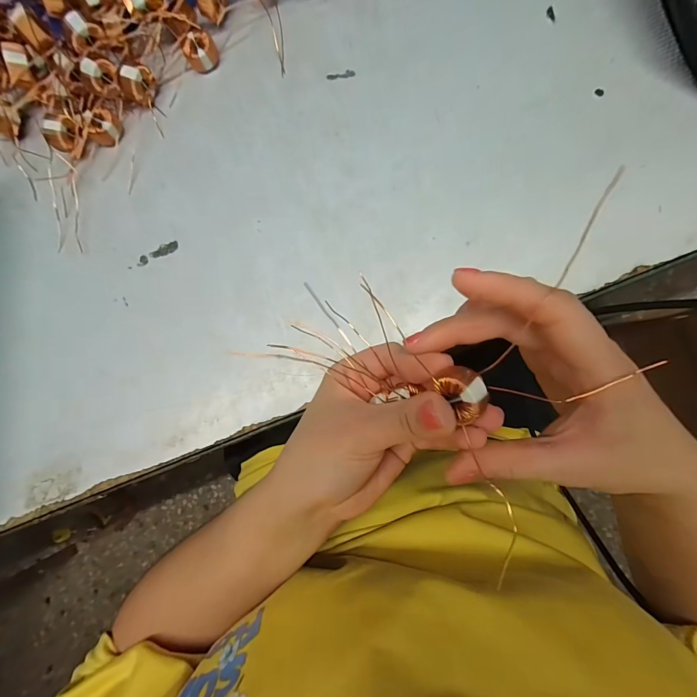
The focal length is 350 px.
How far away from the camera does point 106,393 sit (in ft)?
0.832

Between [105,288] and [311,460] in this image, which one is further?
[105,288]

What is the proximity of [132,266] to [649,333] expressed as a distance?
0.993 metres

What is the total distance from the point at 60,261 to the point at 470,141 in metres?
0.318

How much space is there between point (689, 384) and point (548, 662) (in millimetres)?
818

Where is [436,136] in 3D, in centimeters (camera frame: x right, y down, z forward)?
(6.4, -15.6, 25.4)

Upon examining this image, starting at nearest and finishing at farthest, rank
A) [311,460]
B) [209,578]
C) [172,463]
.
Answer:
[311,460], [209,578], [172,463]

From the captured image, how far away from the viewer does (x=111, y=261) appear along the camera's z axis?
0.857 feet

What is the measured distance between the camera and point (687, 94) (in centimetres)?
24.0

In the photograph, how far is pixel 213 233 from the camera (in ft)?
0.850

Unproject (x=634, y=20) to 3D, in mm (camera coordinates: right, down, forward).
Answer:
(204, -234, 247)

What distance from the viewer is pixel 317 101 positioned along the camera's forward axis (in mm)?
264

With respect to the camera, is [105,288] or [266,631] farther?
[105,288]

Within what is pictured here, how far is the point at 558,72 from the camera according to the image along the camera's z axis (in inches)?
9.91

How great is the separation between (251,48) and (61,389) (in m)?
0.298

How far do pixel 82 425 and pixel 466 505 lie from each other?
29.9 centimetres

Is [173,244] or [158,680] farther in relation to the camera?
[173,244]

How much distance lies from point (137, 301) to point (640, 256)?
355 mm

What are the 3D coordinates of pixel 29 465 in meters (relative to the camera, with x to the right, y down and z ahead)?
(-0.232, 0.085, 0.252)

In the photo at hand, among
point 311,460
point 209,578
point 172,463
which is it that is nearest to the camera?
point 311,460

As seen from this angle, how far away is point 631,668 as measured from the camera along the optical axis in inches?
6.22

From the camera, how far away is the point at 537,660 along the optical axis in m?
0.165

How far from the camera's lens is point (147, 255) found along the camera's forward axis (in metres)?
0.263
